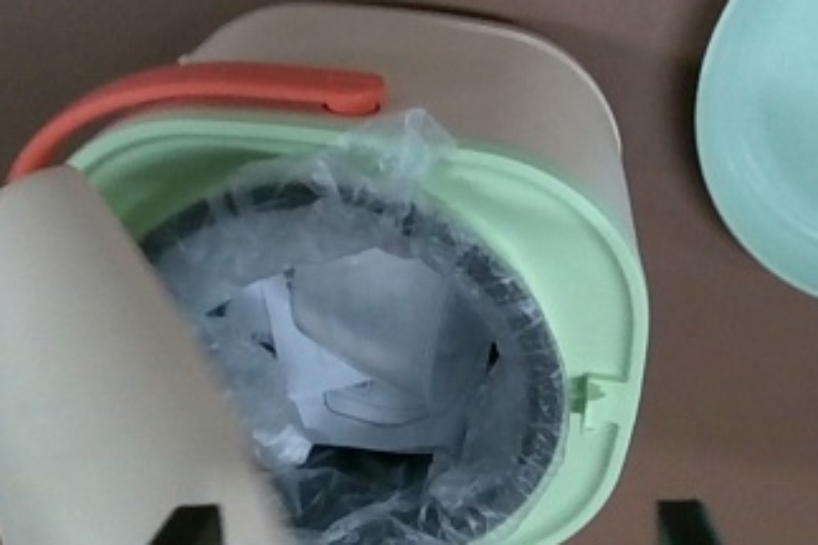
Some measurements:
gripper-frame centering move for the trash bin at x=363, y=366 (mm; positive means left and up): [37, -25]
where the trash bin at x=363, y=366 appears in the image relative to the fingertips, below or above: above
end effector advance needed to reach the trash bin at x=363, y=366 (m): 0.147
